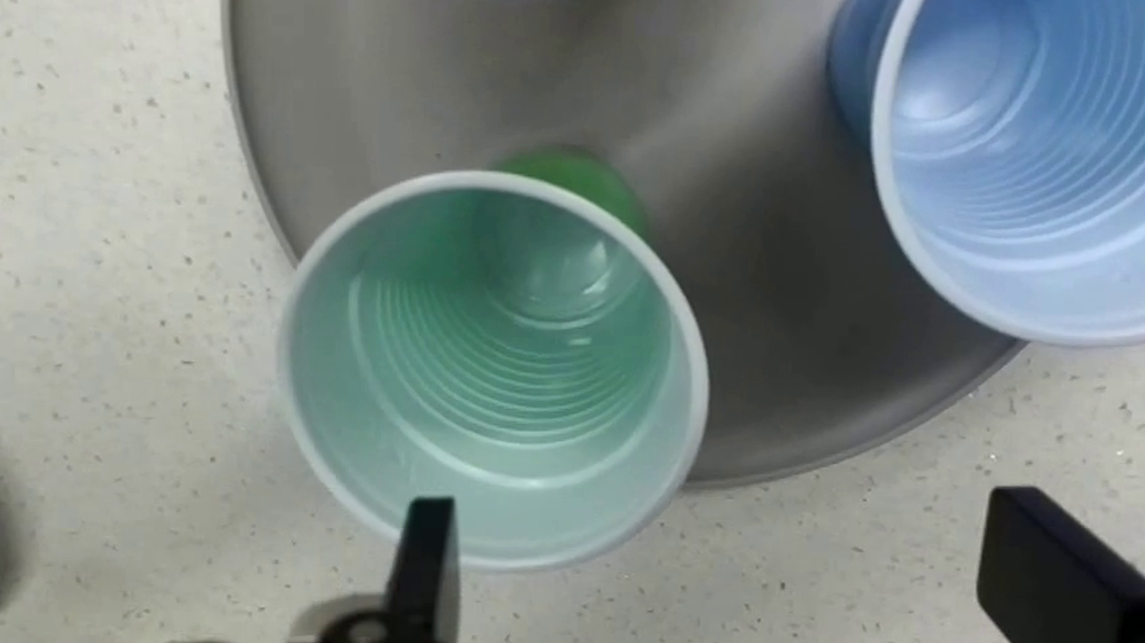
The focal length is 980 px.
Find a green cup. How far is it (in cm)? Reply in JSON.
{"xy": [502, 364], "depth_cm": 29.4}
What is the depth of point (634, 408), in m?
0.249
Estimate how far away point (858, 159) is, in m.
0.292
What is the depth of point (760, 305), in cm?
31.3
